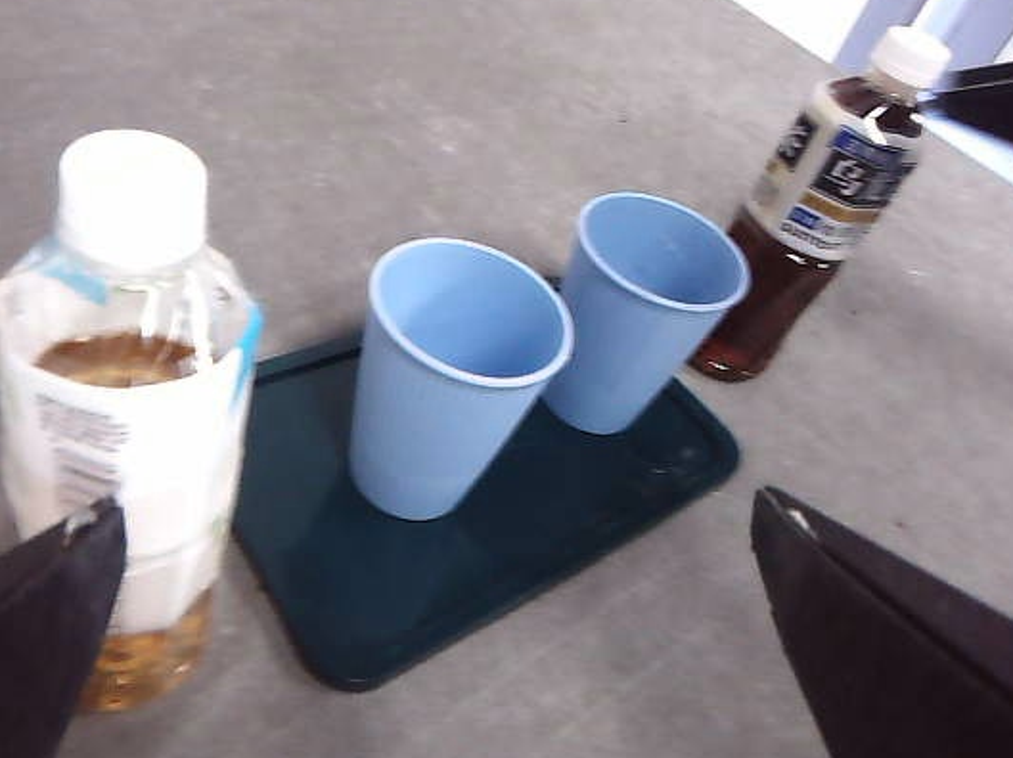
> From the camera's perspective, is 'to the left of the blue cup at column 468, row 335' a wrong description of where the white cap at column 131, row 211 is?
no
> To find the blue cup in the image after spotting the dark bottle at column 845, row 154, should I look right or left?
left
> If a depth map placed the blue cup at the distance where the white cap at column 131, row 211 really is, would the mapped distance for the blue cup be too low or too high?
too low
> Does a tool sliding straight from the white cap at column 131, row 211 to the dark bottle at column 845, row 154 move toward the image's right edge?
yes
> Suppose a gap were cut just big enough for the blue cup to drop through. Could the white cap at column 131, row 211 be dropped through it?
yes
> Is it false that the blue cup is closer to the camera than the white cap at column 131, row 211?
yes
